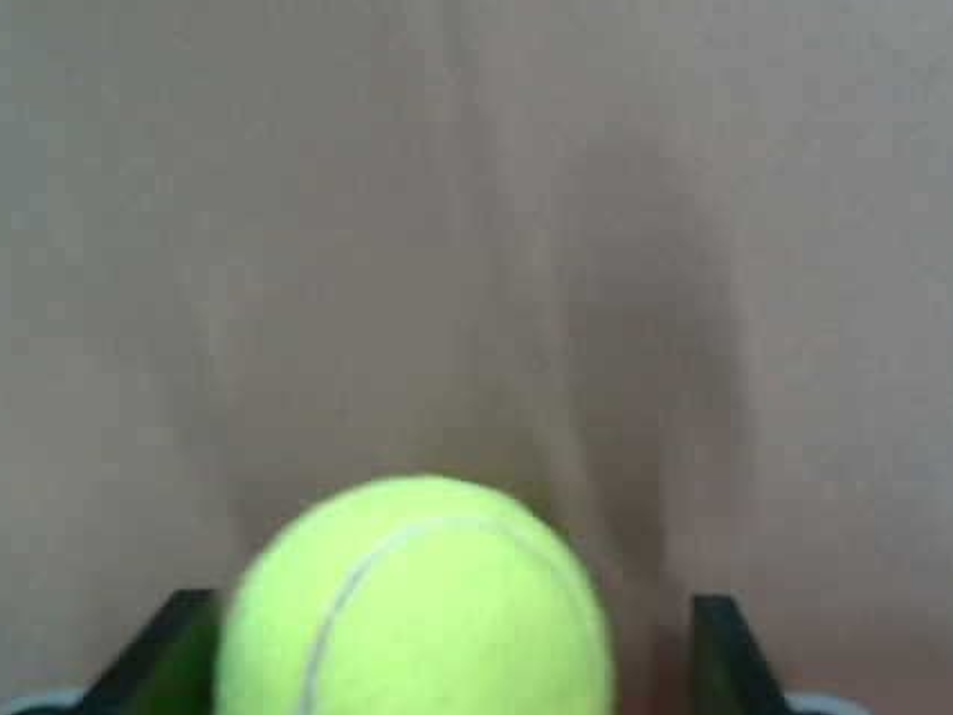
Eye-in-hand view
**Question:** How far the fingers are from the ball at pixel 412,655? In centimetres, please. Leave out the unit.
**Answer:** 3.9

